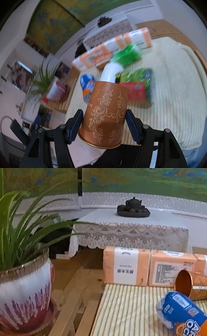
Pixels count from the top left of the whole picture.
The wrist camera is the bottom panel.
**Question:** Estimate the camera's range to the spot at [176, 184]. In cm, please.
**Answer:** about 158.0 cm

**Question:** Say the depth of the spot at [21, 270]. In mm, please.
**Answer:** about 266 mm

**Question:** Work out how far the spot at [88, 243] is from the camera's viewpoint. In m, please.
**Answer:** about 1.187 m

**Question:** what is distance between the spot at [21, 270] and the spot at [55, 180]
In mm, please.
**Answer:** about 1700 mm

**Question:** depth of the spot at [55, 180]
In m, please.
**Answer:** about 1.742 m

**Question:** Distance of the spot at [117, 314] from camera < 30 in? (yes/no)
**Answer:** yes

